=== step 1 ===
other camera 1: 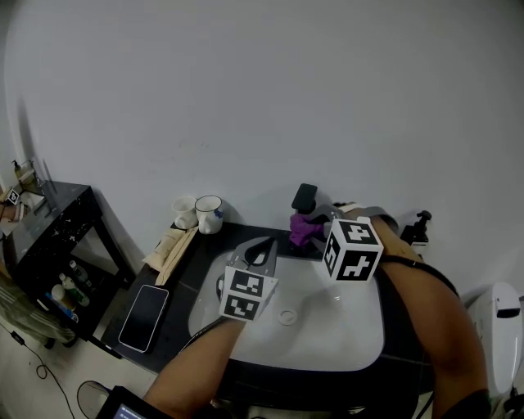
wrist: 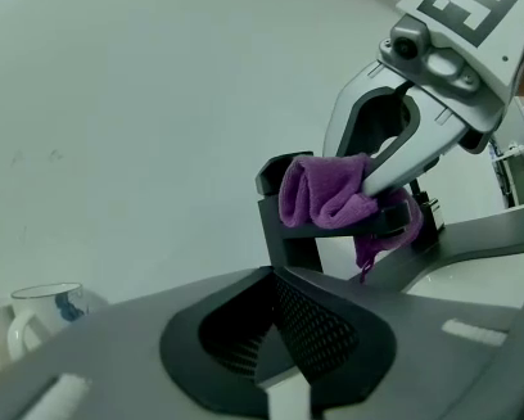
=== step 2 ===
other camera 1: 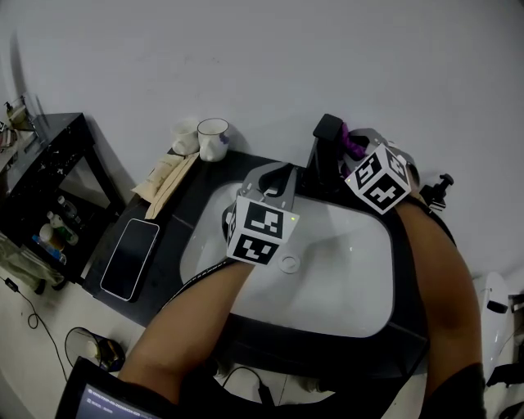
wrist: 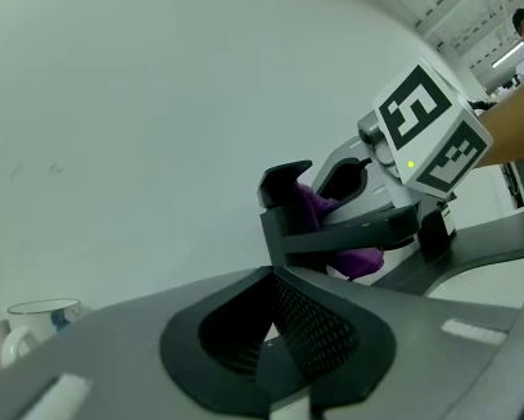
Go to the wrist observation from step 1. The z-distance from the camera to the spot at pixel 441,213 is 0.35 m.
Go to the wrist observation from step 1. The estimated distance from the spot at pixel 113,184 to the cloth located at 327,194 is 0.24 m.
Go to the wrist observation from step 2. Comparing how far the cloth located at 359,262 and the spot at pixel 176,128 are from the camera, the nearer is the cloth located at 359,262.
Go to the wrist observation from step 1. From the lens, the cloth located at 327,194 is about 0.13 m away.
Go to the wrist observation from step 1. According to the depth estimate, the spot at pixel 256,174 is 0.27 m from the camera.
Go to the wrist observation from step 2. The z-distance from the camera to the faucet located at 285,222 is 0.19 m.
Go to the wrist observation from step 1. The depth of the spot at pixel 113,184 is 0.20 m.
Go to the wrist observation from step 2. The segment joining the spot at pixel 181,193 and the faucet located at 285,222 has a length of 0.13 m.
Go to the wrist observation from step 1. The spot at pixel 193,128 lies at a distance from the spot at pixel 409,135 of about 0.25 m.
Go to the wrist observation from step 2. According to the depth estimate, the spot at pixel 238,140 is 0.27 m from the camera.
